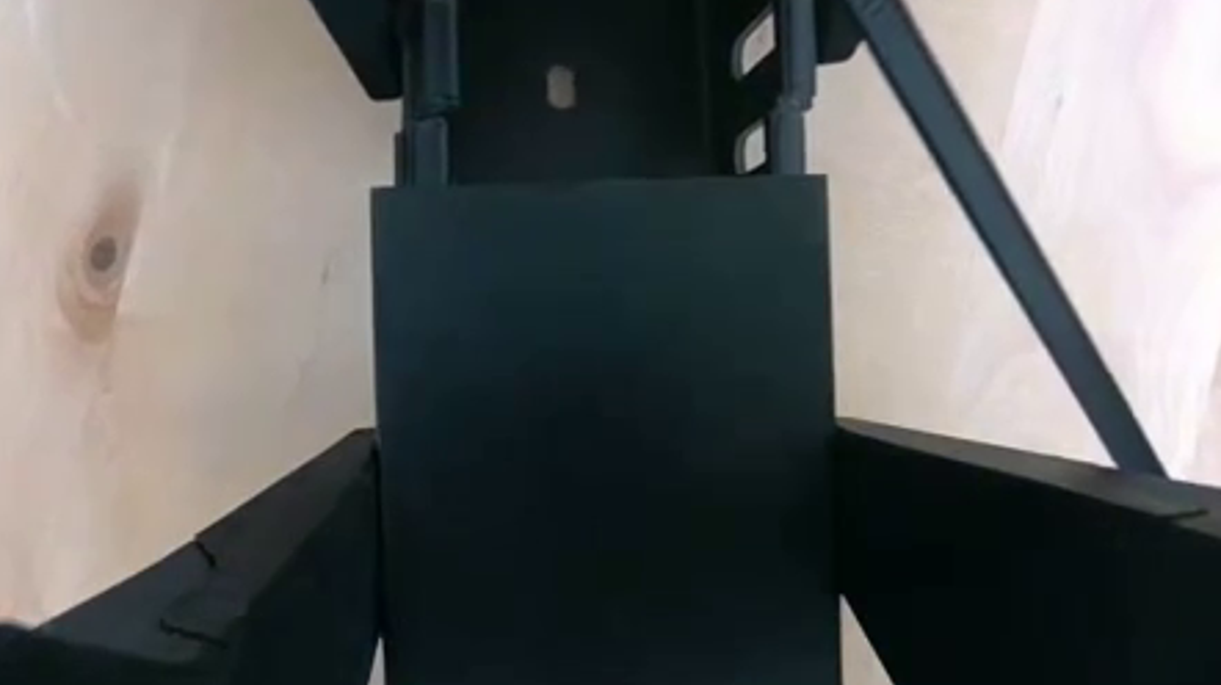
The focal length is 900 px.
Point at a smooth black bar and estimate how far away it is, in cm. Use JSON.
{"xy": [603, 319], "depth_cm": 9.6}
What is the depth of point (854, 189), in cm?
14.6
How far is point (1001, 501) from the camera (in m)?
0.075
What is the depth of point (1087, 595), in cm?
6.8
